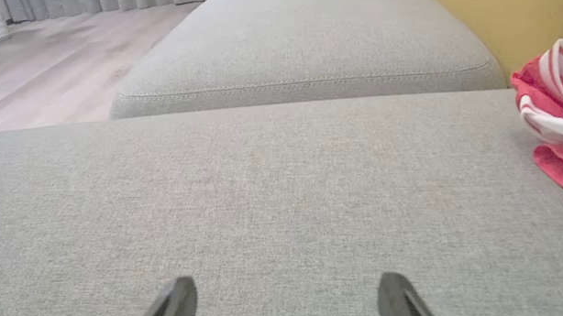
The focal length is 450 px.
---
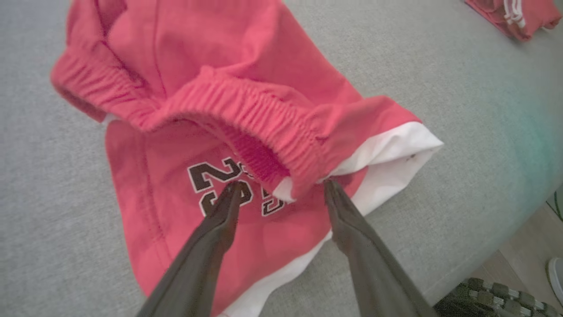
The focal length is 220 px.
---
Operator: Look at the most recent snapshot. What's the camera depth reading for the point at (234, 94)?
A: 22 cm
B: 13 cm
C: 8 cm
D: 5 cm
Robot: C
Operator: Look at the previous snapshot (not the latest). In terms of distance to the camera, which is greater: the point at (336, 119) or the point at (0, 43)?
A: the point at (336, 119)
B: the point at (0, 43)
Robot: B
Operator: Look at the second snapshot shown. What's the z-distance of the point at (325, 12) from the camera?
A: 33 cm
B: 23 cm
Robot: B
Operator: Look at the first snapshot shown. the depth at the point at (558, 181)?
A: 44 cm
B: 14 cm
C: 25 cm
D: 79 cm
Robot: C
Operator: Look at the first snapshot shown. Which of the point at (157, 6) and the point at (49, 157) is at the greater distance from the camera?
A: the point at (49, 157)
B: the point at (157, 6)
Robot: B
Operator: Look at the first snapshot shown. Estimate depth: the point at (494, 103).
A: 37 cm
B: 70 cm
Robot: A
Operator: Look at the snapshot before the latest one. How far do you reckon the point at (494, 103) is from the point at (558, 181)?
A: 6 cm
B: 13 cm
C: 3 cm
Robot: B
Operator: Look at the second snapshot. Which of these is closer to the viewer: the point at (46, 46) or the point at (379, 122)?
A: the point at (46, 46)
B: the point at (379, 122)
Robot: B
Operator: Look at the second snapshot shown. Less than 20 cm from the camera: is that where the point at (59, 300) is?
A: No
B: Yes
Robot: B
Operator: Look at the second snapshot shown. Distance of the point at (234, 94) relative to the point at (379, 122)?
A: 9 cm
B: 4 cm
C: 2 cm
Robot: A
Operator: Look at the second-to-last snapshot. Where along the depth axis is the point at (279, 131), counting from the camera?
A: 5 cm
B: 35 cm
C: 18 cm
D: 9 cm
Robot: B
